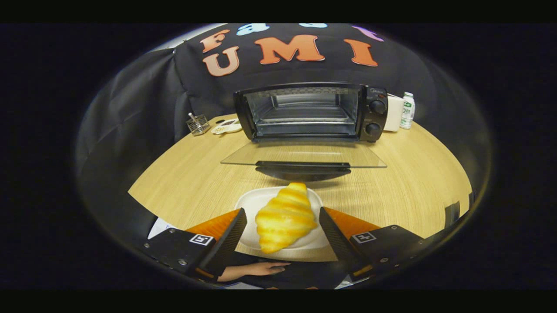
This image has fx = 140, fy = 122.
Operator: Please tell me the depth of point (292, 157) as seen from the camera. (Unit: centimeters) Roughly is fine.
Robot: about 33 cm
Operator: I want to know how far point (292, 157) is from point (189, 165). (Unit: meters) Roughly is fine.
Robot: about 0.35 m
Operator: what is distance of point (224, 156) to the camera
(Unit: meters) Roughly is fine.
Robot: about 0.41 m
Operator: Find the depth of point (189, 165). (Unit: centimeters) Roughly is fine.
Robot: about 41 cm
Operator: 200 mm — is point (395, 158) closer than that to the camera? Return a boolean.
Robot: false
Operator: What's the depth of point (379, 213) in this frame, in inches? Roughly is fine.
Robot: about 7 in
